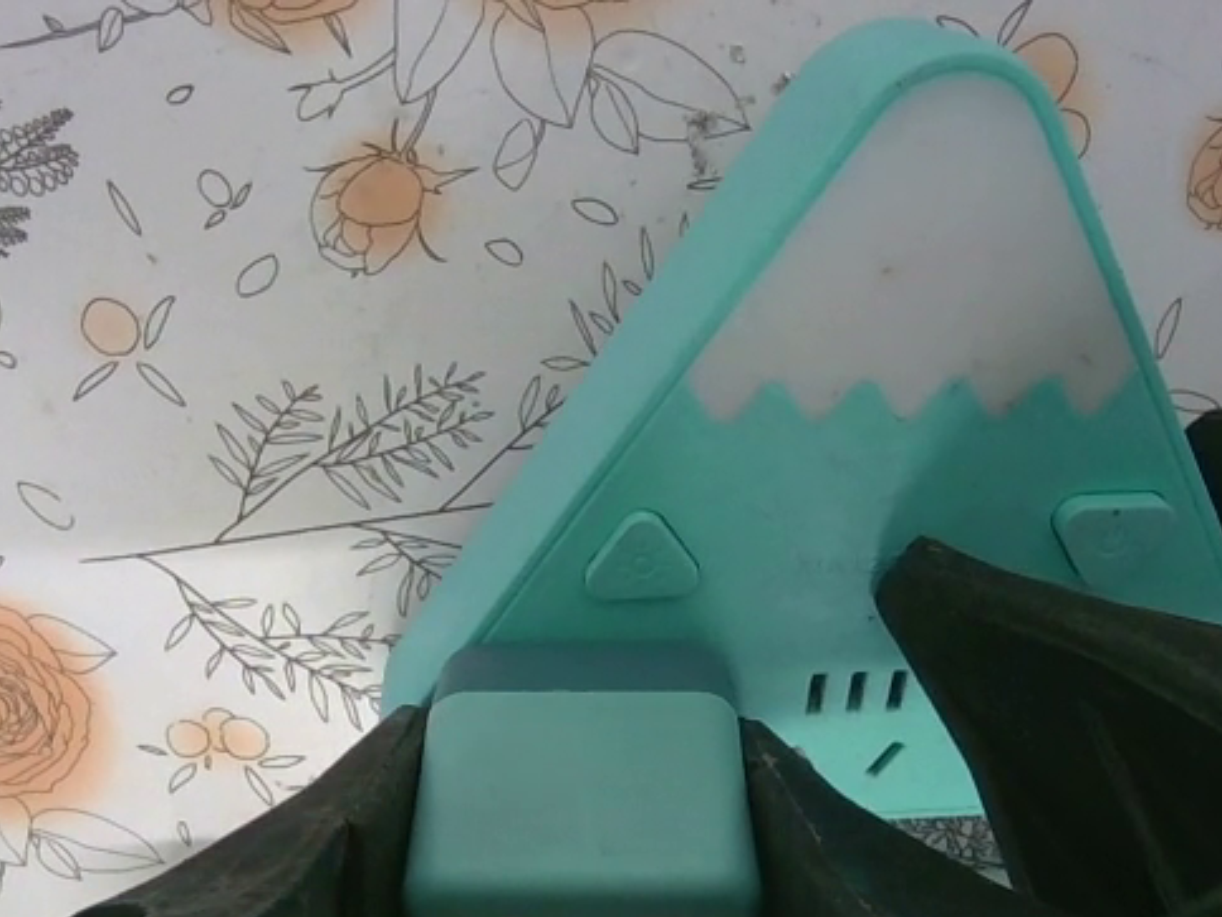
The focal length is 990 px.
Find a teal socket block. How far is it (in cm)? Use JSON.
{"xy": [579, 885], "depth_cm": 10.8}
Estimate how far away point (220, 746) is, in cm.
19.0
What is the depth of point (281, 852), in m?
0.09
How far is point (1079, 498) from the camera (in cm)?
13.5
